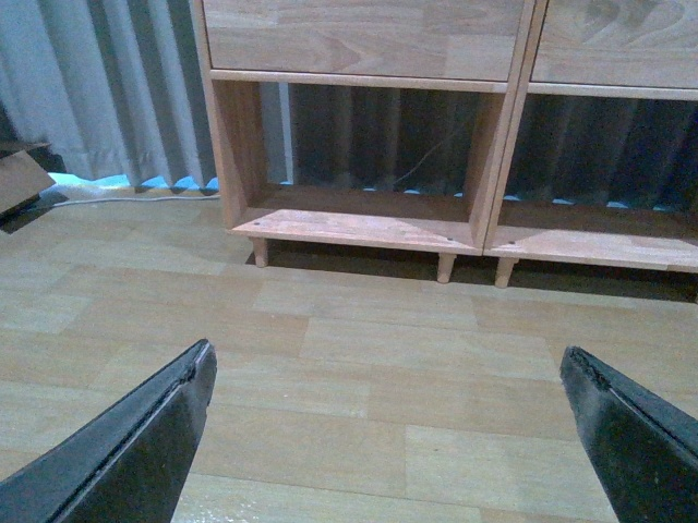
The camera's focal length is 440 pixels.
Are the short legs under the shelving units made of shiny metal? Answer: No, they look wooden.
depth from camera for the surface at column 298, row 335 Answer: 91.7 cm.
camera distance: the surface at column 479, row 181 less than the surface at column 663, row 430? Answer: No.
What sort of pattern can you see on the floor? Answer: The floor has a pattern of light, wood-look planks with visible seams.
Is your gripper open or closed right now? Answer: My gripper is open, with its two fingers far apart.
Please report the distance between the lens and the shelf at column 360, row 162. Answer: 123.7 cm.
